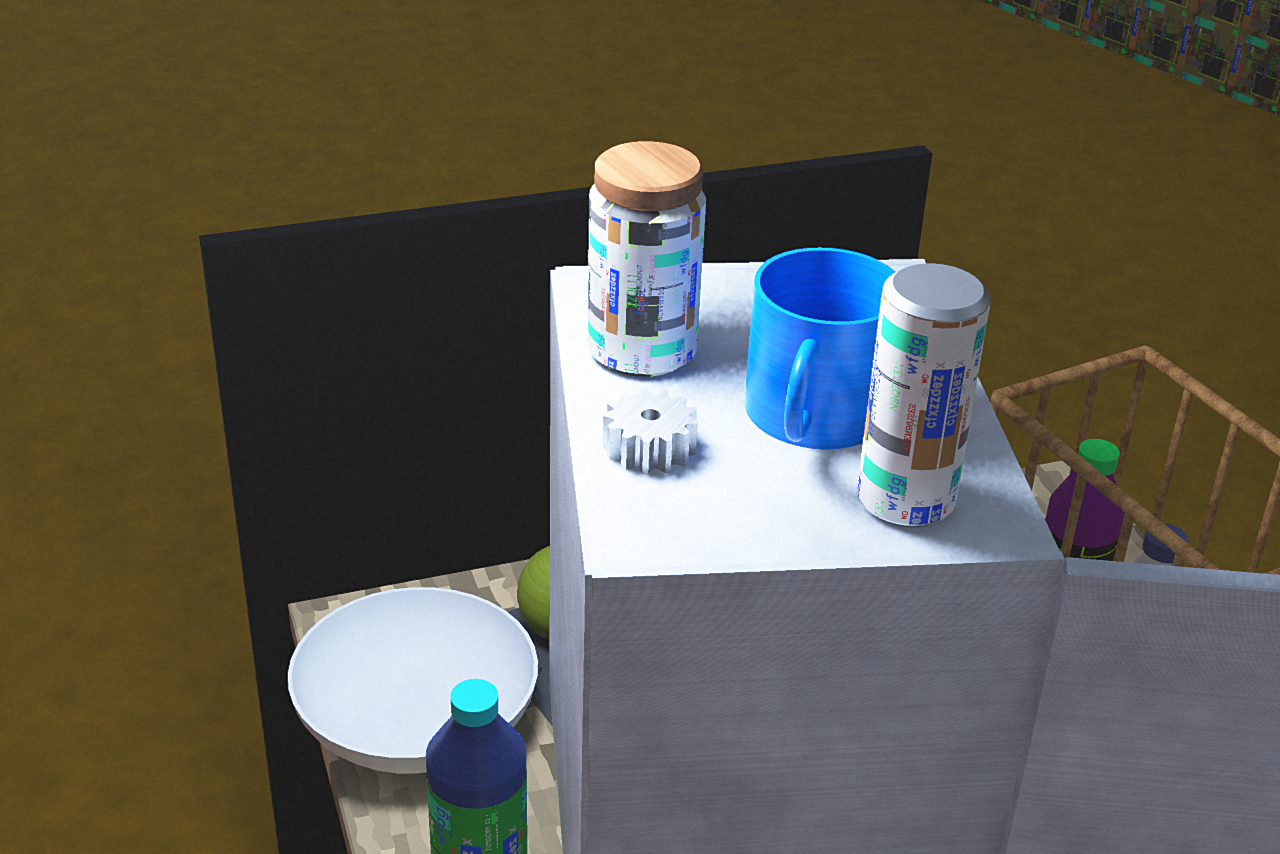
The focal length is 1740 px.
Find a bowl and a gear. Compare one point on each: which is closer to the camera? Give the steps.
Bowl: pixel (405, 671), depth ≈ 134.5 cm
Gear: pixel (650, 431), depth ≈ 94.5 cm
Depths: 94.5 < 134.5
Closer to the camera: gear
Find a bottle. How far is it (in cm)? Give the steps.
Location: (477, 777)
Opposite edges: (426, 766), (526, 766)
Span in the image = 526 - 426 = 100 px
True span ≈ 6.4 cm
Distance = focal length * true span / span in the image = 1740 * 6.4 / 100 = 111.4 cm
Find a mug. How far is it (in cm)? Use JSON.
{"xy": [809, 356], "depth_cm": 91.9}
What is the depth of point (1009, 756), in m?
0.980
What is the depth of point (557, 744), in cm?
123.7
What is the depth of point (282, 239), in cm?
163.0
